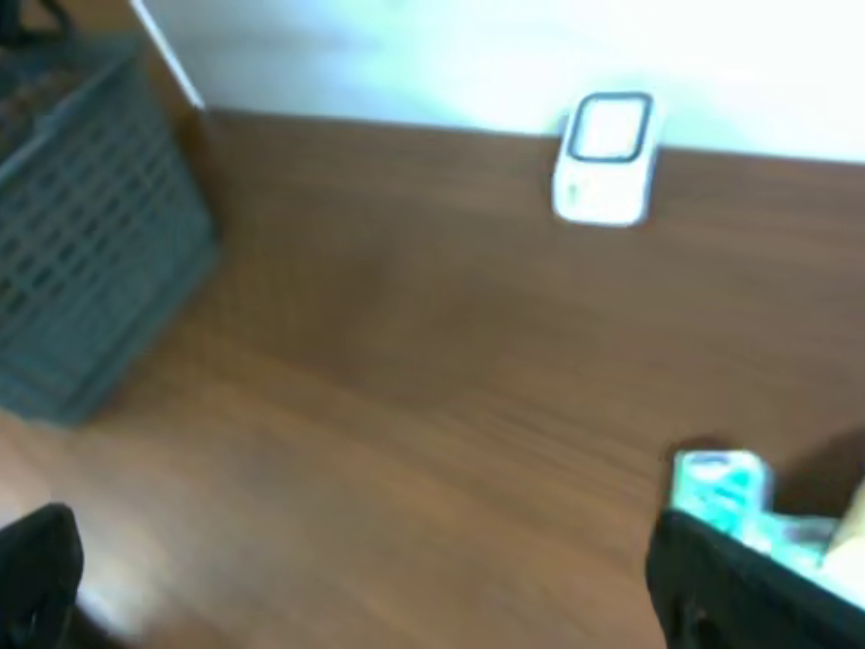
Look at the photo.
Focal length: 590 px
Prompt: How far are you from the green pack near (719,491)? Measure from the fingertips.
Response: 40.0 cm

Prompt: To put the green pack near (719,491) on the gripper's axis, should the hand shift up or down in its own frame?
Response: down

